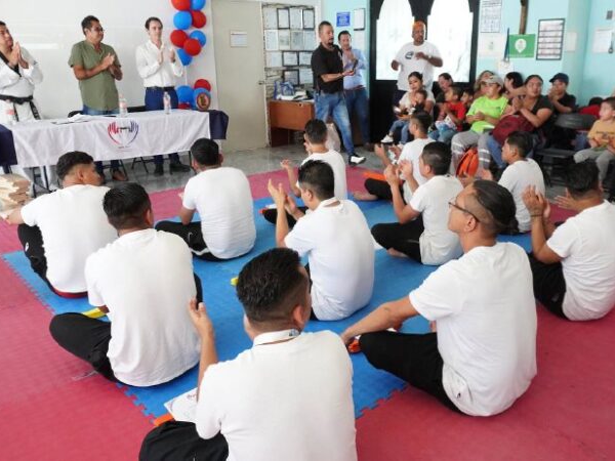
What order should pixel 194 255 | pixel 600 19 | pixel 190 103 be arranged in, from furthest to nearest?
pixel 190 103 > pixel 600 19 > pixel 194 255

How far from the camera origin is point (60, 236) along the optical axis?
10.4ft

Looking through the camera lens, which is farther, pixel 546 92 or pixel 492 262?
pixel 546 92

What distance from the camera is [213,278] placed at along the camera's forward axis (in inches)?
152

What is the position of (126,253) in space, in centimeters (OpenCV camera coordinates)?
(-74, 10, 228)

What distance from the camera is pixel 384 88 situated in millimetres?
8848

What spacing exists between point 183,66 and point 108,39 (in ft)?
3.36

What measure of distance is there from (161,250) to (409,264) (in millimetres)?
2159

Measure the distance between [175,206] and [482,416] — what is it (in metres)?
4.14

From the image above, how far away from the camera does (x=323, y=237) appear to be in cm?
284

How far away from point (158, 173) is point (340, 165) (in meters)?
3.61

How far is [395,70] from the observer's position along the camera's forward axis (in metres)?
8.17

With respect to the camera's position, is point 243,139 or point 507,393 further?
point 243,139

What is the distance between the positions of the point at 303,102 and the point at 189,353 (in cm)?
644

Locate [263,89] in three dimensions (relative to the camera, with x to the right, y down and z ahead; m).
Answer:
(-0.71, -2.33, 8.97)

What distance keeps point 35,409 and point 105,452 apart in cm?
51

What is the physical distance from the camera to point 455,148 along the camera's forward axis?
20.7ft

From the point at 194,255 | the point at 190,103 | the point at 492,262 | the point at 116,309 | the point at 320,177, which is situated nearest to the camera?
the point at 492,262

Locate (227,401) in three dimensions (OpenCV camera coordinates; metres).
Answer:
(-0.21, 0.44, 1.42)

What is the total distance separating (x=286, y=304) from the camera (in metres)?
1.47

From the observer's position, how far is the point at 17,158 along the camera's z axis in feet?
18.4

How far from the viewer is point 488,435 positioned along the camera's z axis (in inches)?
85.7

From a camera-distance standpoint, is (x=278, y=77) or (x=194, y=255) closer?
(x=194, y=255)
